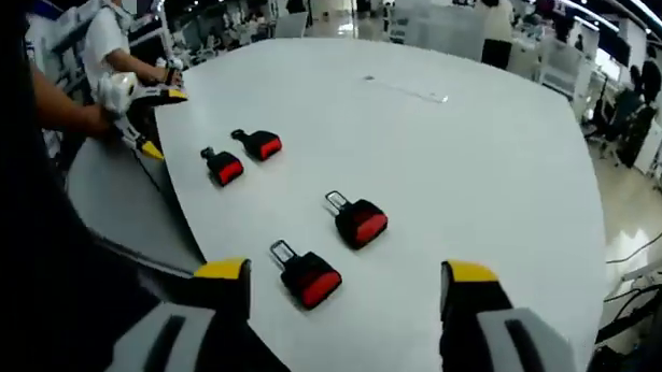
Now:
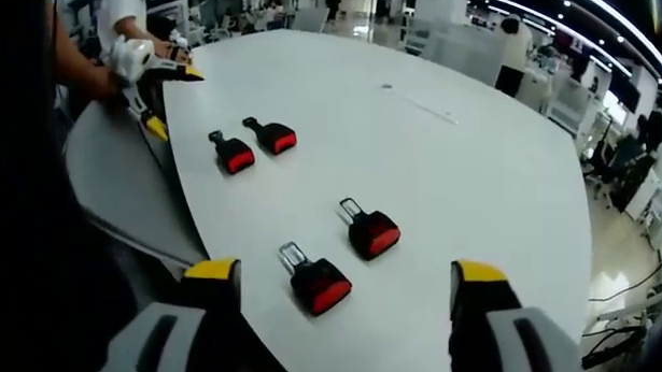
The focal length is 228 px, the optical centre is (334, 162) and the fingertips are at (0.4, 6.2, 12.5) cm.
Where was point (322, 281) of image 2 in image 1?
[310, 274]
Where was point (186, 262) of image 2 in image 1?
[187, 272]
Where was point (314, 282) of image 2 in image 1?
[303, 276]
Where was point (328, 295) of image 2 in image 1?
[318, 287]
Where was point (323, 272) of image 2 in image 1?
[311, 265]
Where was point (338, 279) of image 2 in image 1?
[326, 270]
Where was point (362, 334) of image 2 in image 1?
[356, 325]
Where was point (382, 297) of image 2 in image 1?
[374, 285]
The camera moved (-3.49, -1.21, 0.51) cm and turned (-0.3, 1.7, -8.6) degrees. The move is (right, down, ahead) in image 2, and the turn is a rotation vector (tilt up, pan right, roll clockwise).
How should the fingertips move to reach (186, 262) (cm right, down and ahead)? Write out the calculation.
Same point in image 1: (187, 272)
Lens distortion: too large to triangulate
Depth by eye ≈ 19.7 cm
Right of the camera ≈ -16.5 cm
Down from the camera ≈ 11.2 cm
Offset = (right, down, depth) - fingertips = (-16.5, 11.2, 19.7) - (0.4, 6.2, 12.5) = (-16.9, 5.0, 7.2) cm
Would the fingertips close on that exact spot? no
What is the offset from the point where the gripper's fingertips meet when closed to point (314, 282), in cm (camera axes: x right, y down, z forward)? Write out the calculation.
Same point in image 1: (303, 276)
Lens distortion: too large to triangulate
Depth by eye ≈ 20.0 cm
Right of the camera ≈ -1.9 cm
Down from the camera ≈ 11.7 cm
Offset = (right, down, depth) - fingertips = (-1.9, 11.7, 20.0) - (0.4, 6.2, 12.5) = (-2.3, 5.5, 7.5) cm
Would the fingertips close on that exact spot? no
